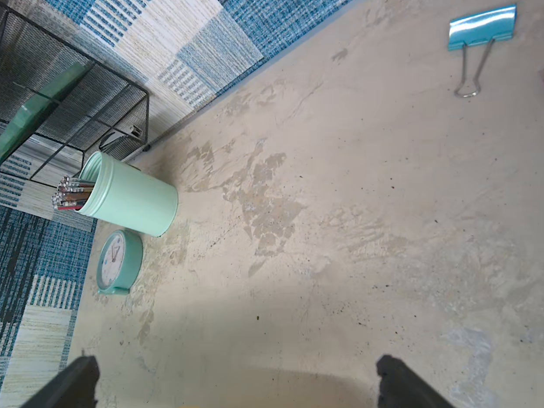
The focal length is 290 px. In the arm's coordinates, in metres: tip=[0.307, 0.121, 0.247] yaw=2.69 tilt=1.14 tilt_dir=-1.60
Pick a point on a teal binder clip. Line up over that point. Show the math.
Teal binder clip: pixel (486, 28)
Spot straight below the gripper: (422, 386)
Gap right in the picture ≈ 0.141 m
Gap up in the picture ≈ 0.285 m
Picture right, in the arm's axes = (cos(yaw), sin(yaw)) = (cos(2.69), sin(2.69)) = (-0.900, 0.436)
Picture up, in the arm's axes = (-sin(yaw), cos(yaw)) = (-0.436, -0.900)
Move = gap right * picture right + gap up * picture up = 0.141 * (-0.900, 0.436) + 0.285 * (-0.436, -0.900) = (-0.251, -0.195) m
Goal = tip + move = (0.307, 0.121) + (-0.251, -0.195) = (0.056, -0.074) m
Length of the move = sqrt((-0.251)^2 + (-0.195)^2) = 0.318 m
Lined up before moving (within 0.02 m)? 0.318 >= 0.02, so no
